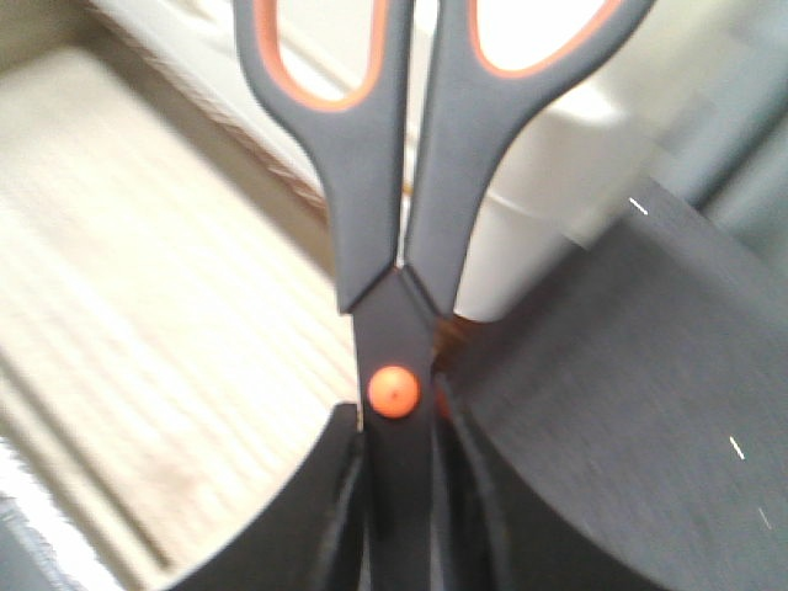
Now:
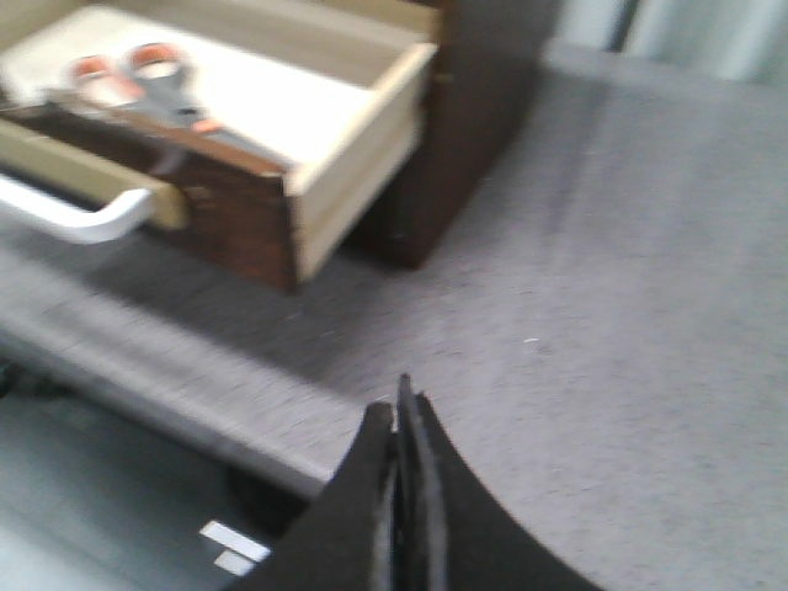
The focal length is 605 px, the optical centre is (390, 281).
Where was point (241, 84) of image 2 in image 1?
[233, 248]
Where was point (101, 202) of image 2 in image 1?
out of view
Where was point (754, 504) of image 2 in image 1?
out of view
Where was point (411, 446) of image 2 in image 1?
on the gripper
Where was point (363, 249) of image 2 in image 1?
hidden
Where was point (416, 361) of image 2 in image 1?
out of view
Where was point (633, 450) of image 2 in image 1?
out of view
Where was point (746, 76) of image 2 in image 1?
out of view
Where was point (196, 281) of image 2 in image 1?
hidden
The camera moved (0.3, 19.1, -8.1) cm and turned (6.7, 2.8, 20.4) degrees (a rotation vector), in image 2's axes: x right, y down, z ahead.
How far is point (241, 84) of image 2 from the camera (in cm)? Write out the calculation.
Same point in image 1: (233, 248)
Lens distortion: small
Corrected for the turn = (233, 248) rotated by (-6.7, -2.8, -20.4) degrees = (211, 381)
Shift in y = 381 - 84 = 297 px
Pixels from centre = 381 - 281 = 100 px
Depth = (focal length * move down - pixels from centre * move ahead) / shift = (605 * 19.1 - 100 * (-8.1)) / 297 = (11555.5 - (-810)) / 297 = 12365.5 / 297 = 41.6 cm
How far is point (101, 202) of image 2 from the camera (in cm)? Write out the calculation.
Same point in image 1: out of view, so can't triangulate
Depth: about 31.5 cm
